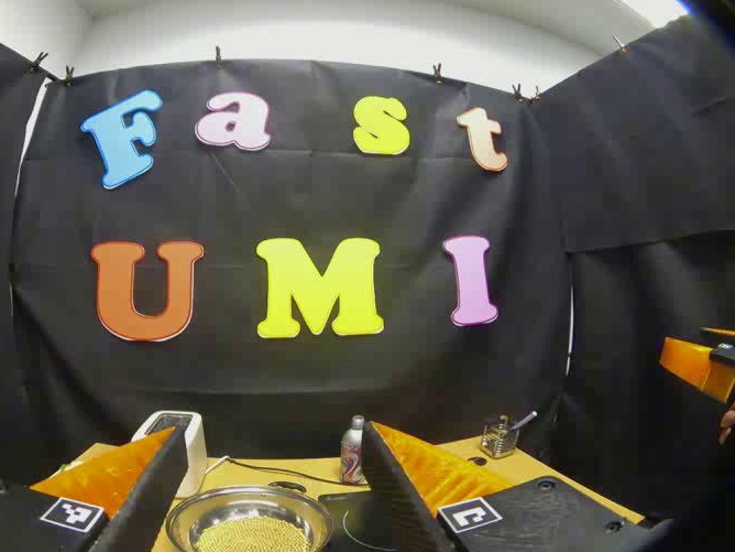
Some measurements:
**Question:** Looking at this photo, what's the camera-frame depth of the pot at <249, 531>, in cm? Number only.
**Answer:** 40.0

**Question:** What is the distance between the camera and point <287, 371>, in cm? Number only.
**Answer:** 85.3

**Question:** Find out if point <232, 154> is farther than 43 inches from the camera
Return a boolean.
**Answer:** False

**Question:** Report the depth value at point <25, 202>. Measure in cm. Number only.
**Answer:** 60.5

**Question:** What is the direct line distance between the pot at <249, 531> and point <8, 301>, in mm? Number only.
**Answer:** 851

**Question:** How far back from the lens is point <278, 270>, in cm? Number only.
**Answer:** 87.2

